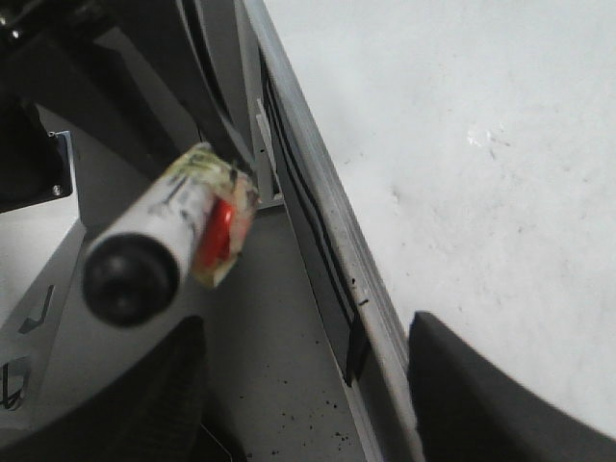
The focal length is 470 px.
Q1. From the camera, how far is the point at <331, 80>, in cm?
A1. 32.7 cm

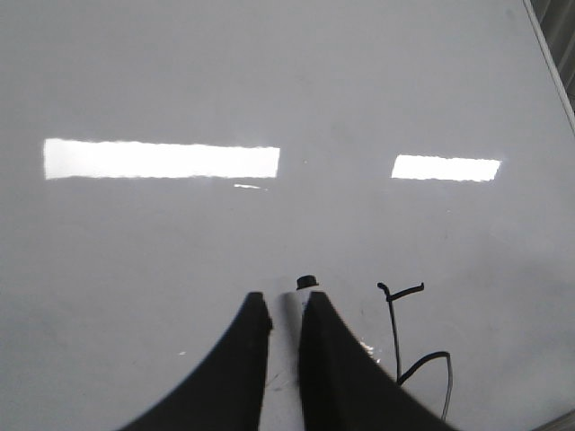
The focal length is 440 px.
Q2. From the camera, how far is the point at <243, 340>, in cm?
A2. 8.6 cm

